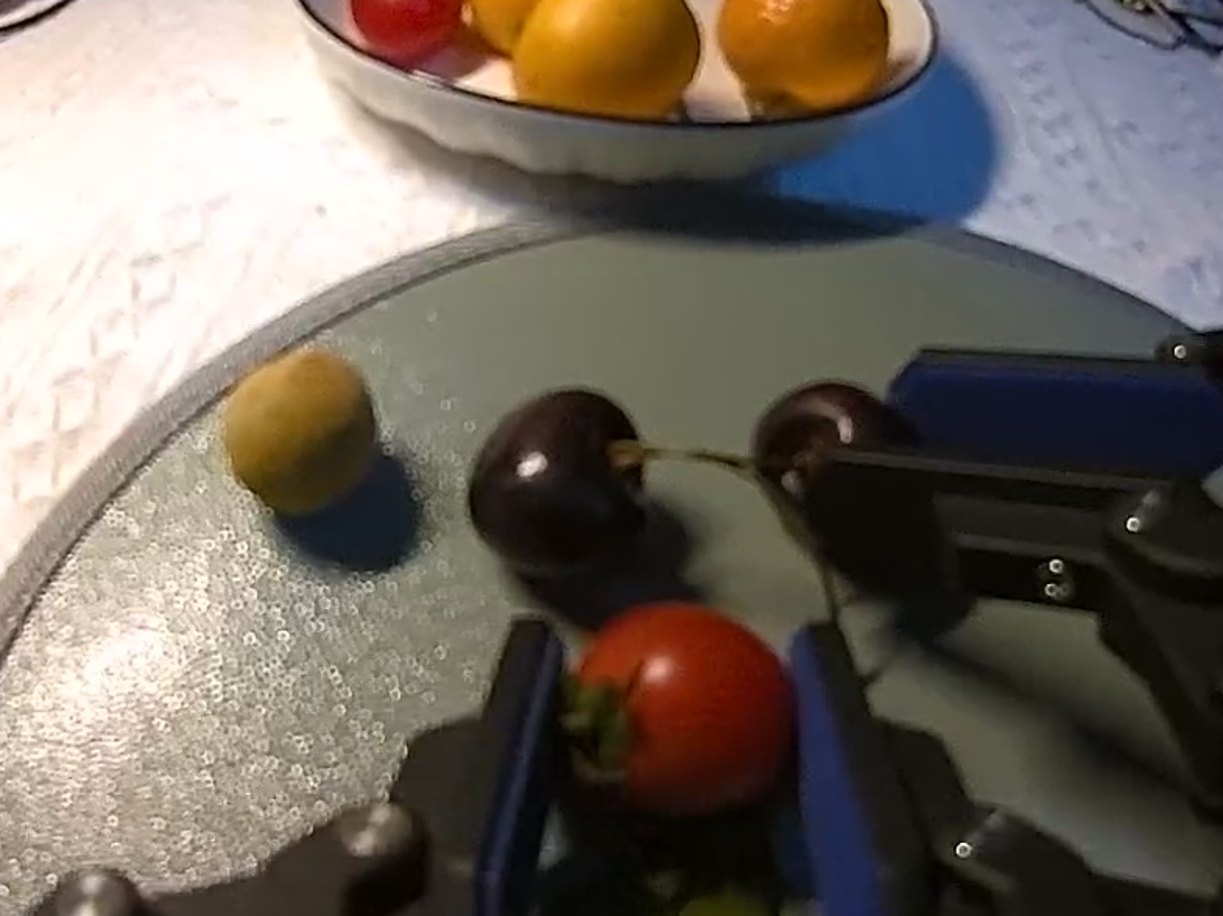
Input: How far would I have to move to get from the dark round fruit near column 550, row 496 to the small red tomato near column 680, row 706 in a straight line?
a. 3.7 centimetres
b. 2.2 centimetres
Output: a
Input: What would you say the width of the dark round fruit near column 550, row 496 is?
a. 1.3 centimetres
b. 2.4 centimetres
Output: b
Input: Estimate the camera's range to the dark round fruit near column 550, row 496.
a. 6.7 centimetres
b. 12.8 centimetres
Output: b
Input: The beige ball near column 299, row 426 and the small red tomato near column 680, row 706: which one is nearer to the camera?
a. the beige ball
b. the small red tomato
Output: b
